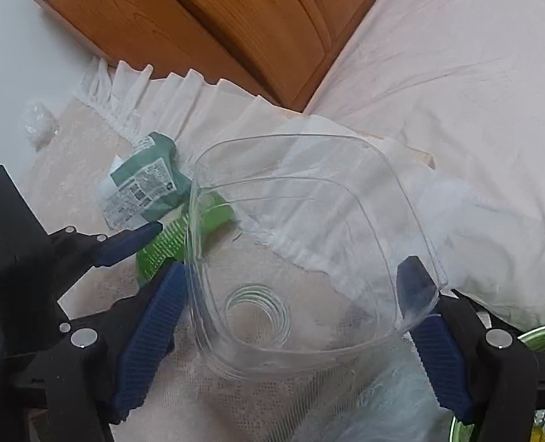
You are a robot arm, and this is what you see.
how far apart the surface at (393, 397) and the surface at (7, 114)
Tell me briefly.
About 0.67m apart.
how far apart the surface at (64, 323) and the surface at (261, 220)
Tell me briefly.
About 0.14m apart.
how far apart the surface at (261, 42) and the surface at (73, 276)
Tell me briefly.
About 0.50m apart.
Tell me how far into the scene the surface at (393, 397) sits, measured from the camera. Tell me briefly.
Estimated at 0.33m.
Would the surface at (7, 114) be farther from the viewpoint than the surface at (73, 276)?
yes
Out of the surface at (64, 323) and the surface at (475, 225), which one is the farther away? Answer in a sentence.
The farther one is the surface at (475, 225).
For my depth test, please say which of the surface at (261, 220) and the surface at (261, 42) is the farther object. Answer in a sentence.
That would be the surface at (261, 42).
